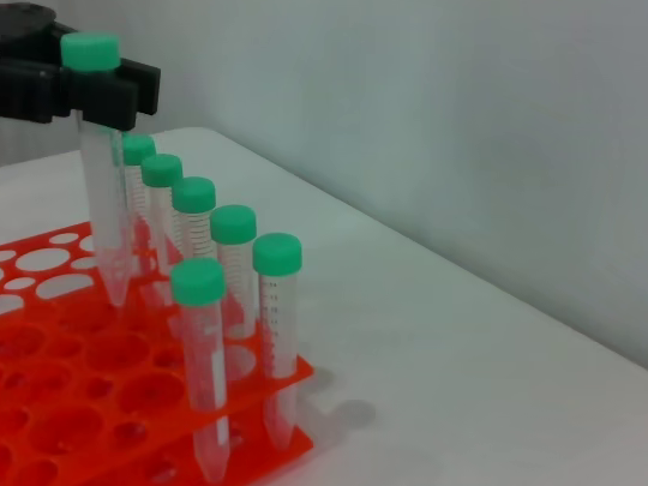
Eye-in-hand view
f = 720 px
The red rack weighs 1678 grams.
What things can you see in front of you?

I can see clear tubes with green caps, a red rack with round holes, a black gripper, a white table and a plain pale wall.

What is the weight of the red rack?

The red rack weighs 1678 grams.

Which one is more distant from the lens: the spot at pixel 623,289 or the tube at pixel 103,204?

the spot at pixel 623,289

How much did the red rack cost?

I can't tell what the red rack cost from the photo.

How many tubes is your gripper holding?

Just one

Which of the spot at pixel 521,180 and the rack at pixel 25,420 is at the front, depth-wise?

the rack at pixel 25,420

